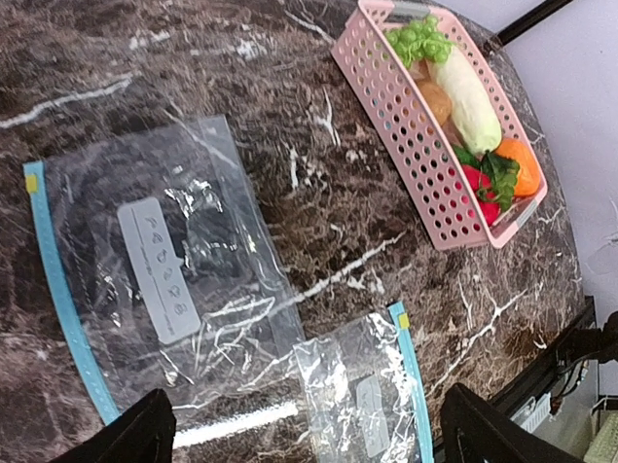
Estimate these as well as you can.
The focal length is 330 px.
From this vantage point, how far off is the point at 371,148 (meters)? 0.354 meters.
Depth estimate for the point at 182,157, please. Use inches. 10.2 inches.
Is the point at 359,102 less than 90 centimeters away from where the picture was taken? Yep.
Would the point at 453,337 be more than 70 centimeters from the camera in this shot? Nope.
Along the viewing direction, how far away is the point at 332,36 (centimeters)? 37.3 centimeters.
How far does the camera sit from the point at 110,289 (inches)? 8.3 inches.
